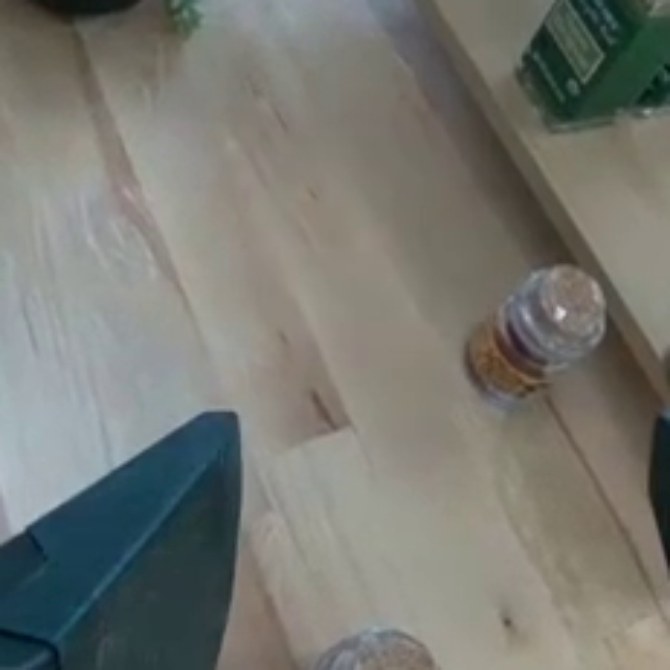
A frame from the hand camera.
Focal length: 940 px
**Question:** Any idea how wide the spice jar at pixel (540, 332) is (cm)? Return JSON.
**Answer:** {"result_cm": 3.2}

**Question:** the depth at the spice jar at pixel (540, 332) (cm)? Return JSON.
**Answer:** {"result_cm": 35.7}

